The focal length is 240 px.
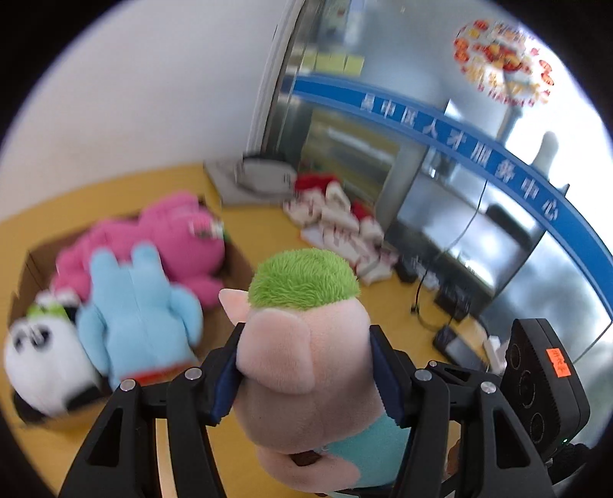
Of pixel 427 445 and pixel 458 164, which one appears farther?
pixel 458 164

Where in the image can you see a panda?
(41, 363)

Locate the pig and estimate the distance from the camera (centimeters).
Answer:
(306, 344), 9.1 centimeters

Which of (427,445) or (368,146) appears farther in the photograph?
(368,146)

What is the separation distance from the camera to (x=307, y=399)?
0.290 feet

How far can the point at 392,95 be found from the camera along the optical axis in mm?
530

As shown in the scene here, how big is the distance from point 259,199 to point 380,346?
2.063 ft

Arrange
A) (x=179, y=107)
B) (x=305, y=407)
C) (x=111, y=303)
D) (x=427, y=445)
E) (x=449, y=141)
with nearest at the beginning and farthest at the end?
(x=427, y=445) → (x=305, y=407) → (x=111, y=303) → (x=449, y=141) → (x=179, y=107)

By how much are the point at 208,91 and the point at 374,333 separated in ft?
3.080

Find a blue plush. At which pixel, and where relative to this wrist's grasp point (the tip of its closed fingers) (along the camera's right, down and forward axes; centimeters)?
(134,310), offset (-19.7, 1.9, 7.9)

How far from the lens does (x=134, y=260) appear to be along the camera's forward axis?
0.255m

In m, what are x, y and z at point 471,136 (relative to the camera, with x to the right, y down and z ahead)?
(0.406, -0.318, 0.419)

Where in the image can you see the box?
(34, 264)

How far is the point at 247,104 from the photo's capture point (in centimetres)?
77.7

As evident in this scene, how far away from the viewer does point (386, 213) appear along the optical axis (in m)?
0.706

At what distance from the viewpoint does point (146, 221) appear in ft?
1.066

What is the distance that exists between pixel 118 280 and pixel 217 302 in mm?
171

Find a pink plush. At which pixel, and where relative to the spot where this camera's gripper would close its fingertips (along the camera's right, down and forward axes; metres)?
(168, 238), offset (-0.221, -0.076, 0.194)

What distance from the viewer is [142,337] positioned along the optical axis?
0.200 m

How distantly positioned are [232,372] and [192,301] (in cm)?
23.2

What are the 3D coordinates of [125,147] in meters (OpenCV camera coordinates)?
(-0.640, -0.407, 0.558)

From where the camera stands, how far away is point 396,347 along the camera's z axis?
0.419 metres
